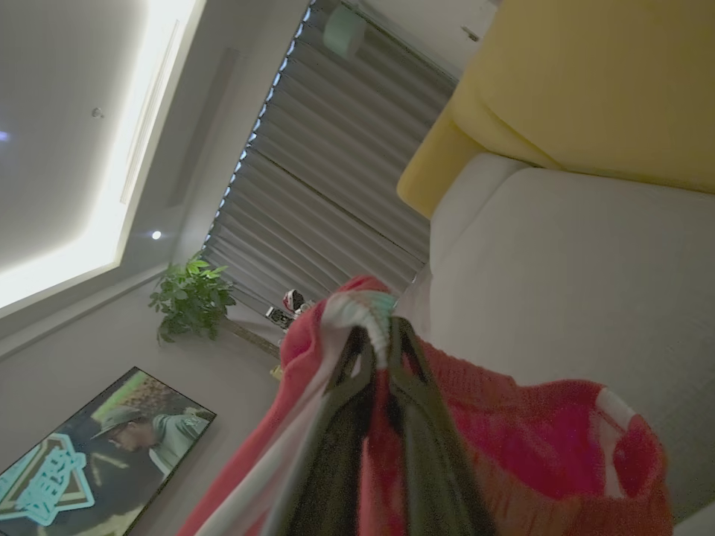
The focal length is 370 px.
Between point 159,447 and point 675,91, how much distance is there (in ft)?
8.93

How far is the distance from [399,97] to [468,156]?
3.422 ft

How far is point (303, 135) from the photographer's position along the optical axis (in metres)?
3.05

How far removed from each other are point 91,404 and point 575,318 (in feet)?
8.85

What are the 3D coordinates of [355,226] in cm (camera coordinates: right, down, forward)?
(-0.9, -35.8, 319.6)

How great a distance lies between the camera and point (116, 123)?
248.2 centimetres

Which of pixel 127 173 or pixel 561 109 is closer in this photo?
pixel 561 109

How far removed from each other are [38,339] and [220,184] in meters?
1.68

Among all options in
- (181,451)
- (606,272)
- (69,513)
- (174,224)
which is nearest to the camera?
(606,272)

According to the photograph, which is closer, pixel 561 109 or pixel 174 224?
pixel 561 109

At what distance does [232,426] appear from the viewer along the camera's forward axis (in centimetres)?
258.0

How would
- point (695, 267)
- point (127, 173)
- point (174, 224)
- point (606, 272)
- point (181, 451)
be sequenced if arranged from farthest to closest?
point (174, 224), point (127, 173), point (181, 451), point (606, 272), point (695, 267)

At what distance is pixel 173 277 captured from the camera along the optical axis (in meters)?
3.00

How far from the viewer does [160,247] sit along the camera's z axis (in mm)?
3395

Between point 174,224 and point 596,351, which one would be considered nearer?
point 596,351

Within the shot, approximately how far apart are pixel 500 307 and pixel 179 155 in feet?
9.72

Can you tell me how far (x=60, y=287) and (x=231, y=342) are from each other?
1217 millimetres

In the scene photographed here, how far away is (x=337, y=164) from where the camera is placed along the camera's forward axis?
306.8 cm

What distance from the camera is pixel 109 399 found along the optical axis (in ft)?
7.65

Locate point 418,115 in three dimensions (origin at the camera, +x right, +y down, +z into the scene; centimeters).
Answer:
(47.5, -117.4, 280.0)

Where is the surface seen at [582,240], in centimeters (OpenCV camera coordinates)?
(37.0, -4.6, 58.7)

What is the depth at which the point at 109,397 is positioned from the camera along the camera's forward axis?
2343mm

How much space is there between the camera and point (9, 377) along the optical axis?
2.22 m
